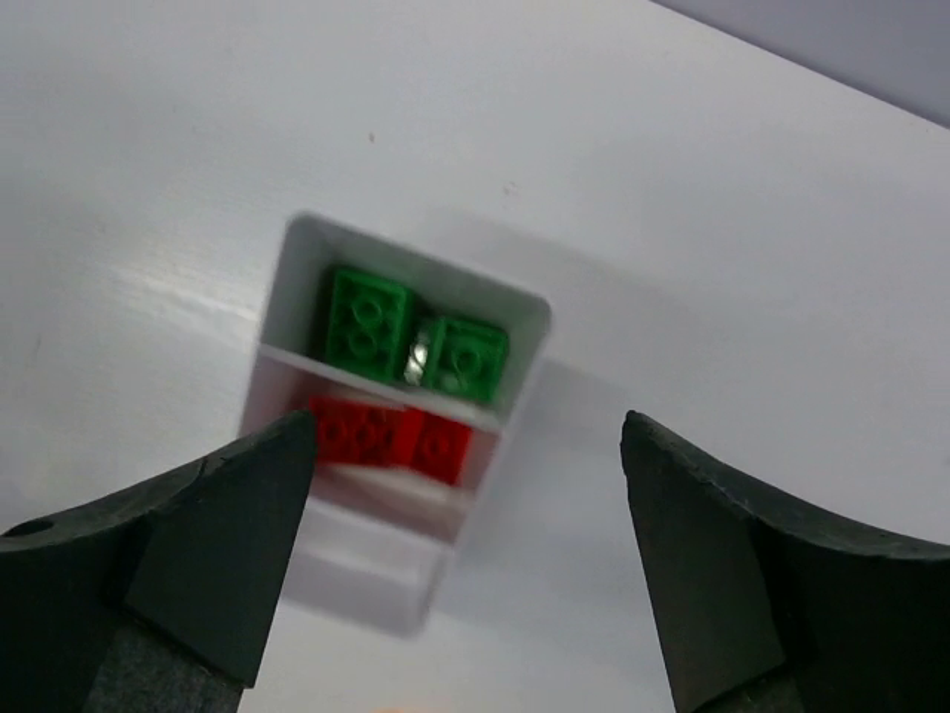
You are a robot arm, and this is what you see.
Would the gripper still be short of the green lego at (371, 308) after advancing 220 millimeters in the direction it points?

no

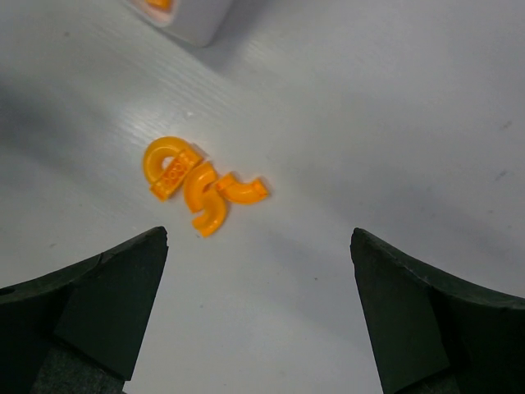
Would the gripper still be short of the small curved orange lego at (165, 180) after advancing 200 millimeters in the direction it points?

no

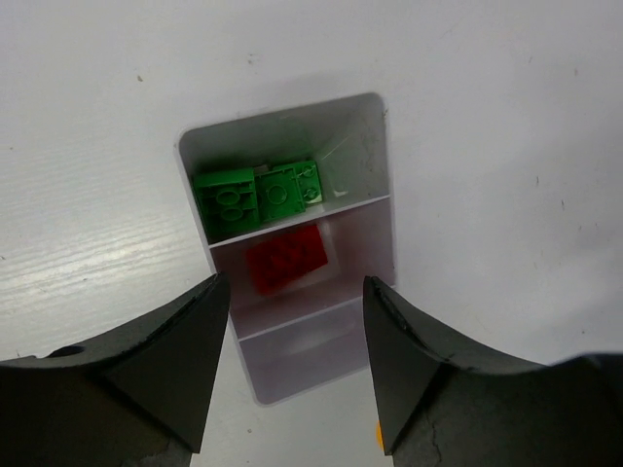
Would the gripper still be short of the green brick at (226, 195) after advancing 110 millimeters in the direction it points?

no

